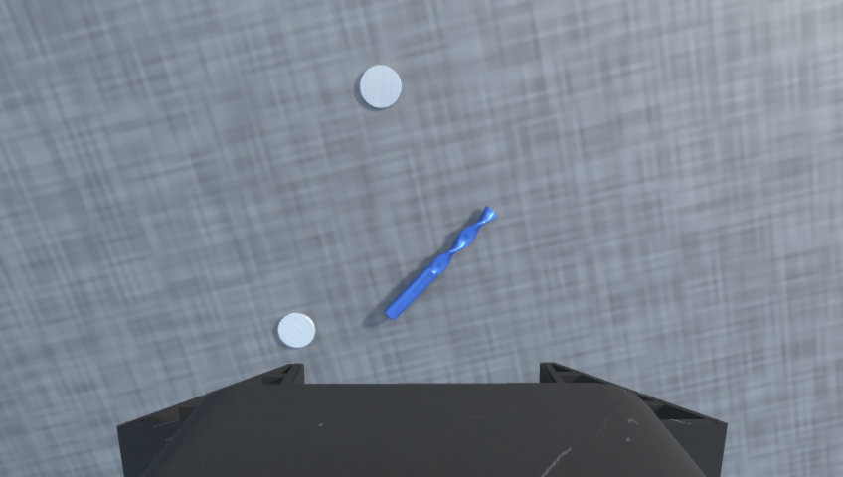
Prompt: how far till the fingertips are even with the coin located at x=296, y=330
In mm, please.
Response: 127 mm

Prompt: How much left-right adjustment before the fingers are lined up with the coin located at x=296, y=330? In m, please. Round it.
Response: 0.08 m to the left

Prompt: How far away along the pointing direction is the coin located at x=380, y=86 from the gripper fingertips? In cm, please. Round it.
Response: 13 cm

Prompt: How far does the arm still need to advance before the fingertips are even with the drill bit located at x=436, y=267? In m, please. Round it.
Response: 0.12 m

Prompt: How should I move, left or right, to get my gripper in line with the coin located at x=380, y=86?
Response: Left

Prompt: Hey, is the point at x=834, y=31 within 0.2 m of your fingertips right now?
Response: No

